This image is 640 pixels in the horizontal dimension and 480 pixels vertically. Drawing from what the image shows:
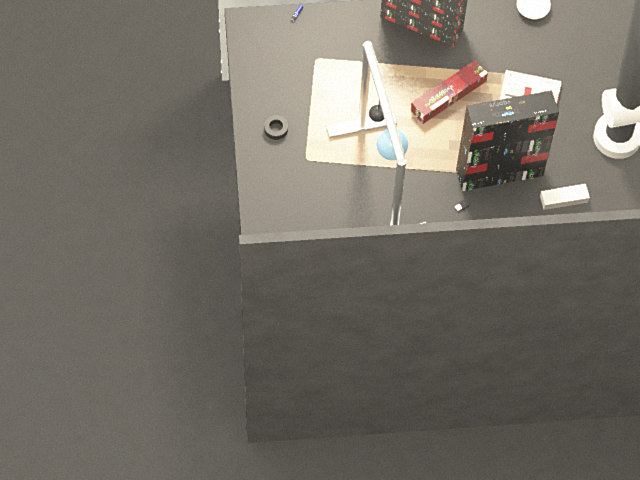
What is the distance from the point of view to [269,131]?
453.5 centimetres

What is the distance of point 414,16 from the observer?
15.201 feet

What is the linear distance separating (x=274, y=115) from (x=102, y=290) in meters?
0.791

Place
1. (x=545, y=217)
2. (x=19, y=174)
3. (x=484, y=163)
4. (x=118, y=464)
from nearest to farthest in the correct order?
(x=545, y=217) < (x=484, y=163) < (x=118, y=464) < (x=19, y=174)

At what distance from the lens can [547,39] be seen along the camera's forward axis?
4682mm

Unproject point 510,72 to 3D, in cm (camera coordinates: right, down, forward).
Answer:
(44.3, -39.0, 462.3)

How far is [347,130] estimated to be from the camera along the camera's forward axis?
454.6 centimetres

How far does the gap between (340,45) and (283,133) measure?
28.3 cm

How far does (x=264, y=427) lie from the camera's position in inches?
188.74

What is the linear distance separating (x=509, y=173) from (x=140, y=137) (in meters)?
1.206

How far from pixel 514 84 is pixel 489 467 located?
95.3 centimetres

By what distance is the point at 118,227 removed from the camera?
513.8cm

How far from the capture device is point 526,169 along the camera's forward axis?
4467mm

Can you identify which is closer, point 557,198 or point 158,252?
point 557,198

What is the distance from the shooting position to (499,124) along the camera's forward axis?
13.938ft

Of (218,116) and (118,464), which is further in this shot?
(218,116)

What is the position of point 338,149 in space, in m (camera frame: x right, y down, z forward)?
(0.042, -0.207, 4.537)
